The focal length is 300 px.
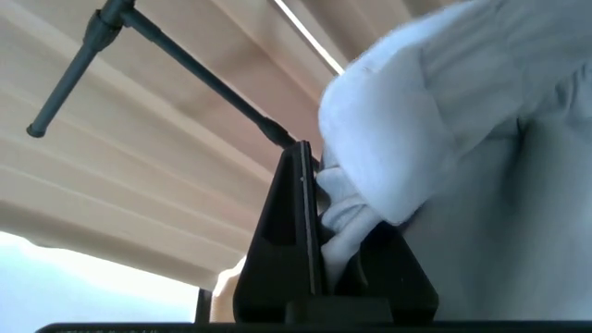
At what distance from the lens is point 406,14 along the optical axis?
66.5 centimetres

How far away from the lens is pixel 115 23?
373 millimetres

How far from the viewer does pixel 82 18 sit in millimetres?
549

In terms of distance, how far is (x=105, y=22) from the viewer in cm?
36.9
